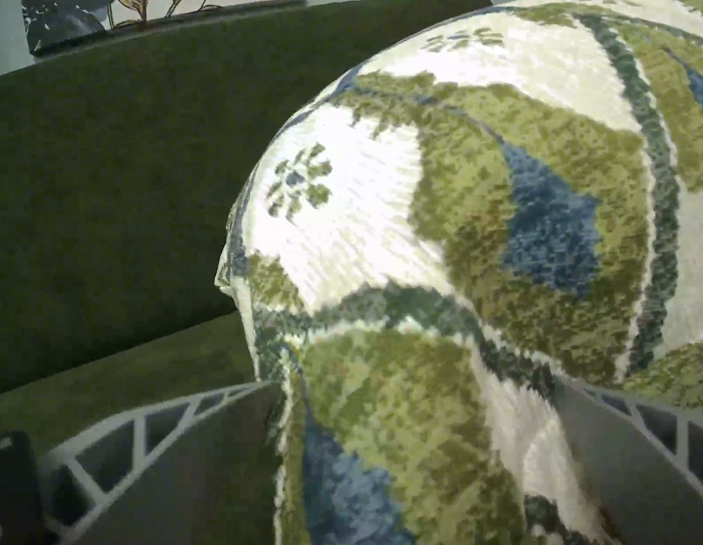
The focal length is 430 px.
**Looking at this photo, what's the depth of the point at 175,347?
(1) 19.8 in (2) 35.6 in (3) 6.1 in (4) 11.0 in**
1

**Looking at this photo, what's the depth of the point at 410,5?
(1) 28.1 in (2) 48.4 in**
1

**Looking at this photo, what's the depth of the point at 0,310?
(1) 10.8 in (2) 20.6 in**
2

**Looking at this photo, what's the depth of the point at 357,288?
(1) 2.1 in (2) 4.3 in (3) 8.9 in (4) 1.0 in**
2

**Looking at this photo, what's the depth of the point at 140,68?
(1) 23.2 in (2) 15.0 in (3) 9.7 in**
1

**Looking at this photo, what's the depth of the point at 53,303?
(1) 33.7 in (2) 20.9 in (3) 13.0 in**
2

